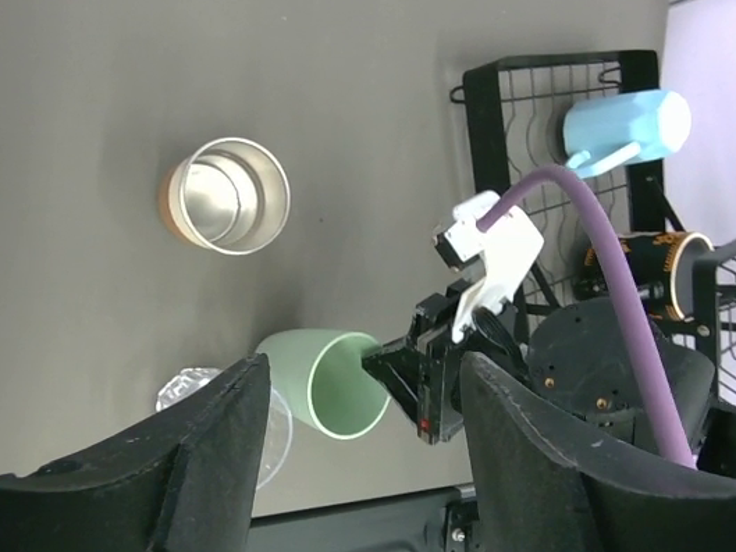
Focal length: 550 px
Prompt: Depth to the point at (720, 223), please. Give it in centimetres. Number only.
Response: 78.2

Prompt: i need the depth for the point at (580, 282)
Give it in centimetres. Number only.
Response: 67.9

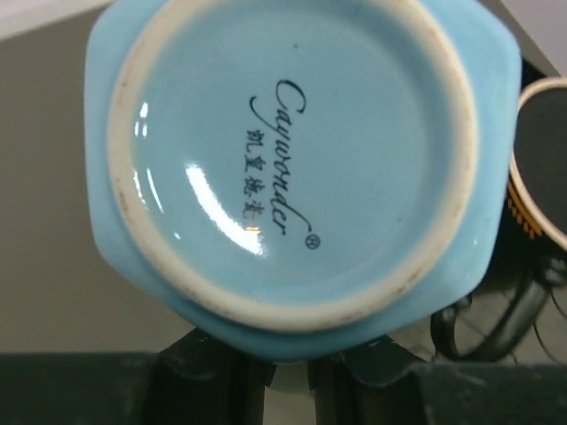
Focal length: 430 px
Prompt: Depth to the point at (484, 118), please. Give it in centimetres. Number only.
Response: 7.2

Prompt: i need the depth for the point at (127, 83)
Give it in centimetres. Number only.
Response: 7.0

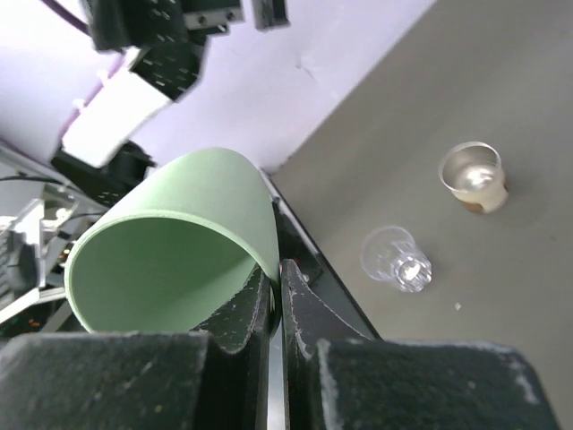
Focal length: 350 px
Prompt: Depth to the point at (504, 243), please. Give it in centimetres. Number only.
Response: 48.8

Prompt: i need the depth for the point at (182, 237)
Give it in centimetres. Number only.
Response: 19.3

